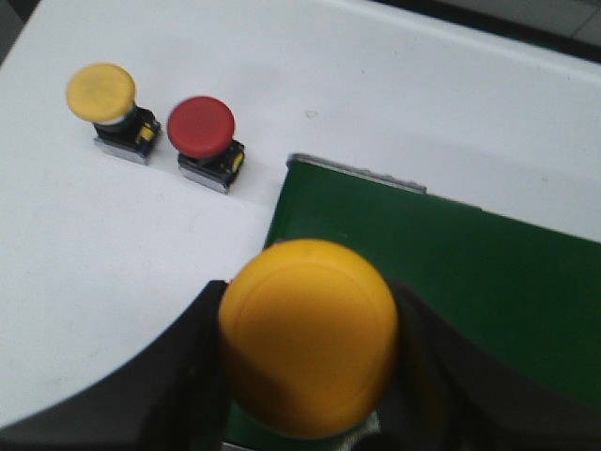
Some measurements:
far object the spot at (410, 352) vs the spot at (476, 384): spot at (410, 352)
the spot at (331, 267) observed depth (millimetres): 101
3D dist the spot at (410, 352) to the spot at (185, 194) (millimetres): 255
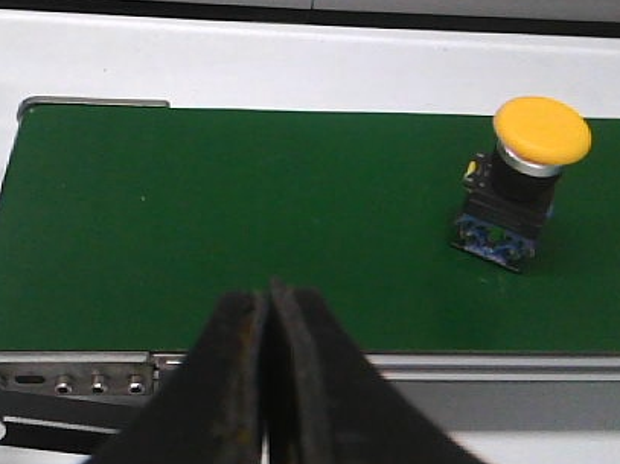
far object the spot at (26, 73) vs the spot at (136, 387): spot at (26, 73)
the spot at (14, 151) observed depth (millimetres): 367
3D dist the spot at (26, 73) to the spot at (512, 402) (millimetres): 370
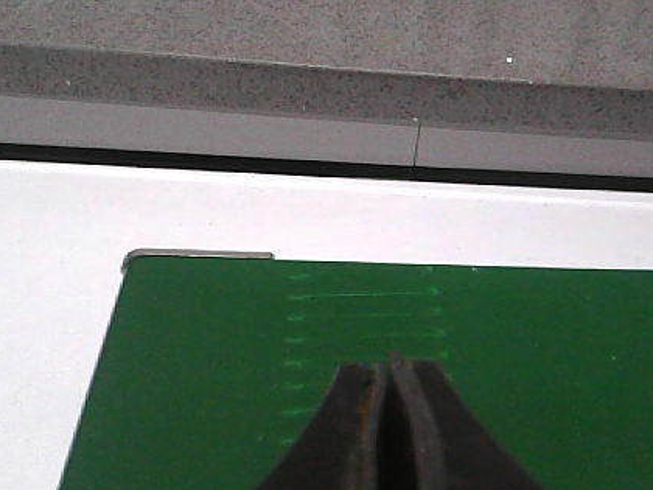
far object the spot at (213, 297) vs the spot at (632, 201): spot at (632, 201)
the spot at (591, 181) observed depth (millimetres): 612
3D dist the spot at (591, 181) to the spot at (632, 201) (millimetres): 36
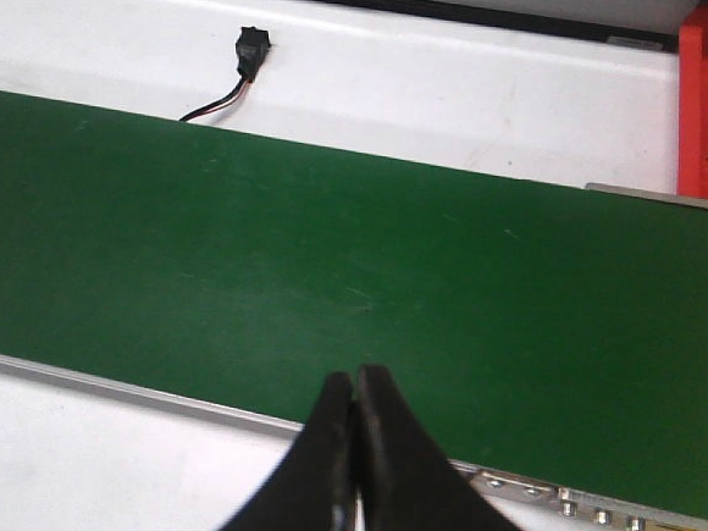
far object the spot at (706, 12) vs the spot at (684, 508): spot at (706, 12)
the spot at (640, 337) observed depth (millimetres): 283
3D dist the spot at (684, 508) to the spot at (640, 337) (millimetres): 73
